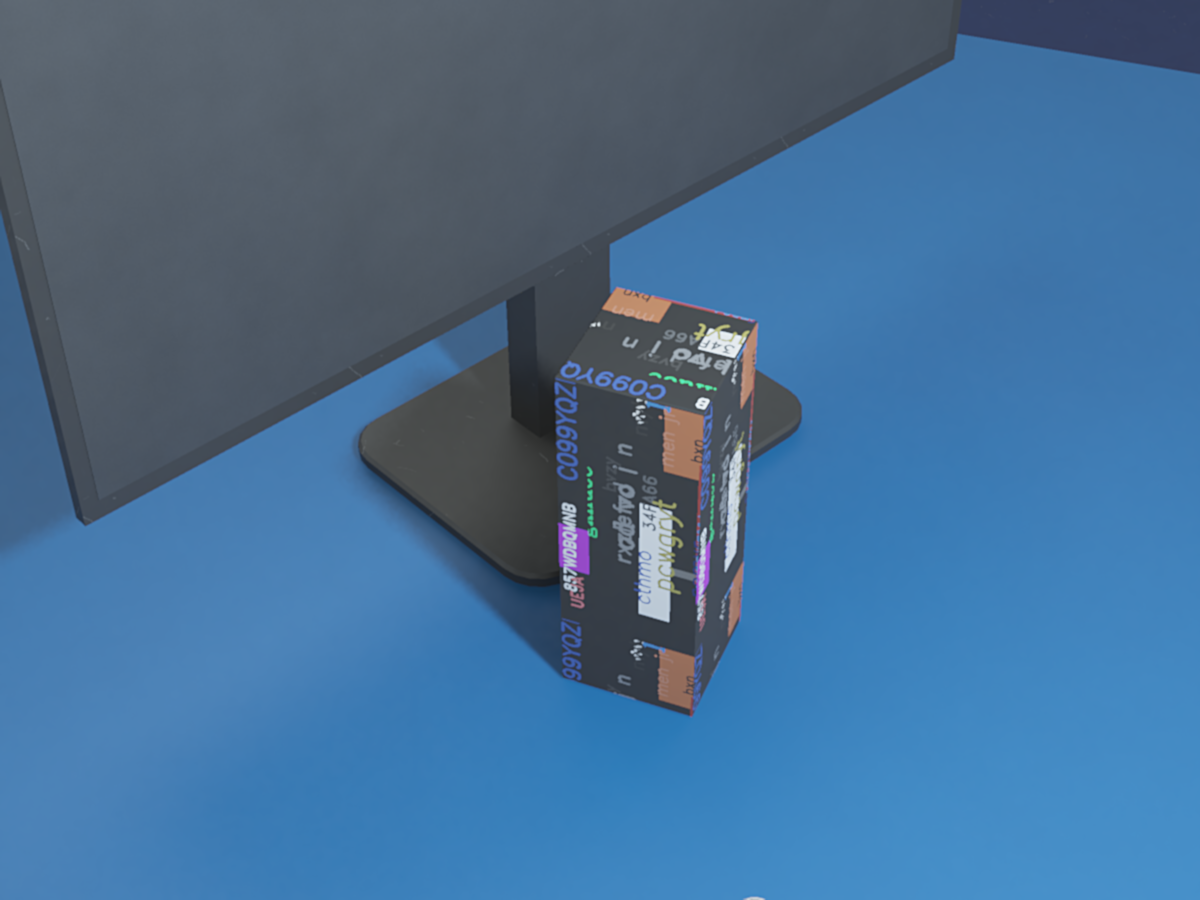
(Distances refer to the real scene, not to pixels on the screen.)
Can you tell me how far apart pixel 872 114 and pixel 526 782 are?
649 mm

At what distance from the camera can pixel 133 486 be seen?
0.90m

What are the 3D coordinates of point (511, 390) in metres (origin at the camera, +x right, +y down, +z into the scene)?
(-0.050, -0.034, 1.119)

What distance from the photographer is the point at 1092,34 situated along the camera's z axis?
3361 millimetres

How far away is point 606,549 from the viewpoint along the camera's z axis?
92.1 centimetres

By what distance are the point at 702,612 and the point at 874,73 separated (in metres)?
0.39

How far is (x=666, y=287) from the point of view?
124.4 cm

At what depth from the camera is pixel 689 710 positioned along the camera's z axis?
3.183ft

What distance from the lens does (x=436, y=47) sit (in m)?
0.90

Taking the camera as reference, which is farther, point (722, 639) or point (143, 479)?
point (722, 639)

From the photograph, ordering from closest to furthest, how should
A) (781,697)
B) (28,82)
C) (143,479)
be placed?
(28,82) < (143,479) < (781,697)

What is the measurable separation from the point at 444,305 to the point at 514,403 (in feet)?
0.47

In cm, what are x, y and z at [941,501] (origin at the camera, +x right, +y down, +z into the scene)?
(19.0, 2.9, 109.2)

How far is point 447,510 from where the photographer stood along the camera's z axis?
1074 millimetres

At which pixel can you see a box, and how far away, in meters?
(653, 496), 0.887 meters

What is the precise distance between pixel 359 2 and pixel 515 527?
1.054 feet

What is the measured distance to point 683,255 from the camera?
127.1 centimetres
